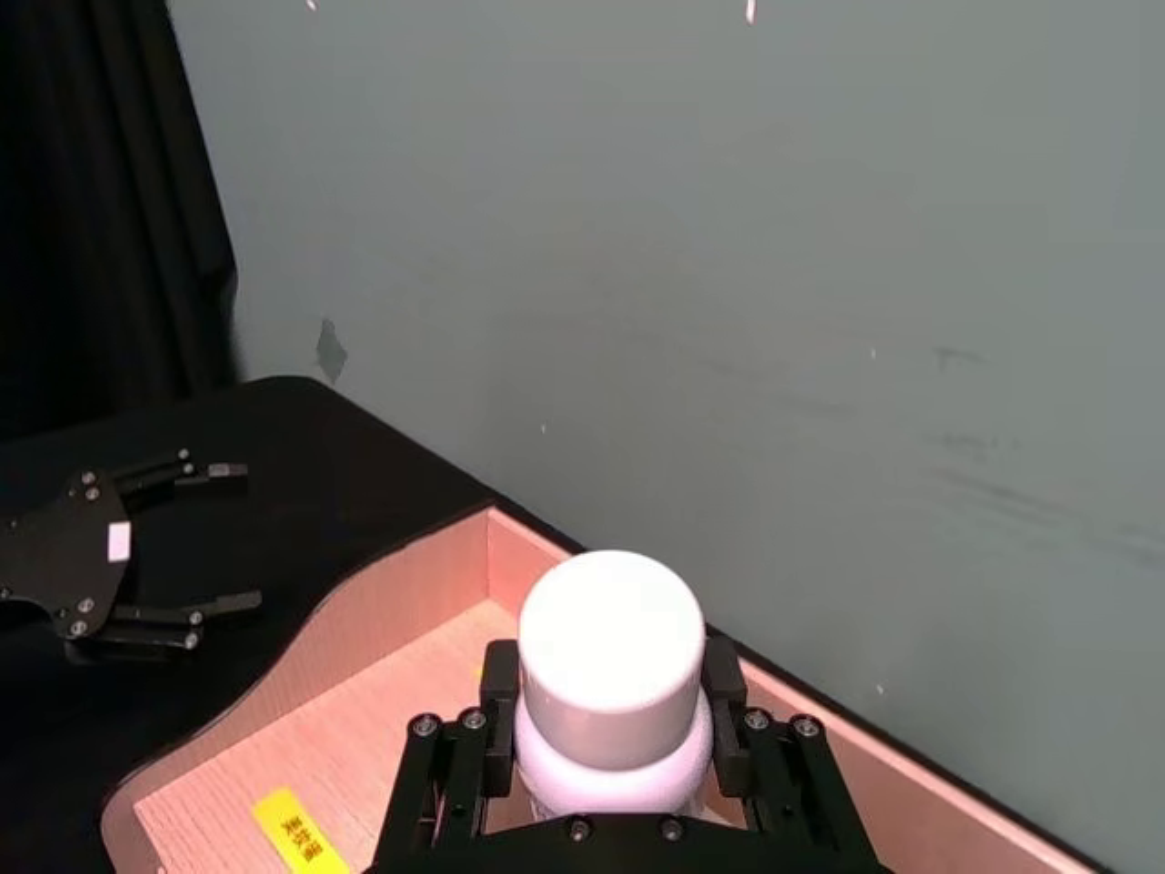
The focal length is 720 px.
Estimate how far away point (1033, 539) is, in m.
0.332
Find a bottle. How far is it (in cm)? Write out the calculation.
Location: (612, 723)
Endpoints: (523, 685), (700, 681)
Apparent span = √((700 − 523)² + (685 − 681)²) = 177 px
True span ≈ 3.1 cm
Distance from the camera = focal length × true span / apparent span = 720 × 3.1 / 177 = 12.6 cm
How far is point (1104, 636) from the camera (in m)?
0.323
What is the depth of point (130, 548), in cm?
31.9
